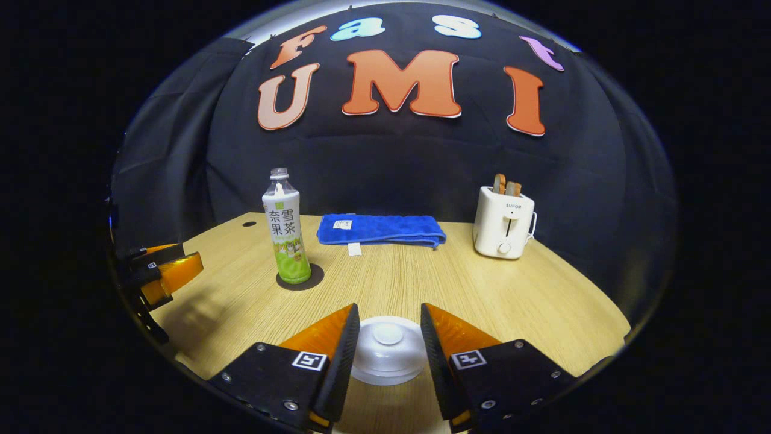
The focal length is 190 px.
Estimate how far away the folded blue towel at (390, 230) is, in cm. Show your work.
Physical size ≈ 36.7 cm
Endpoints: (319, 228), (444, 232)
Size in the image = sqrt((444 - 319)^2 + (232 - 228)^2) = 125 px
Depth = focal length * physical size / size in the image = 190 * 36.7 / 125 = 55.8 cm
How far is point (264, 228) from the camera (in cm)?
58.1
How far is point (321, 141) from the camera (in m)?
0.59
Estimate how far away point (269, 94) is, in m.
0.50
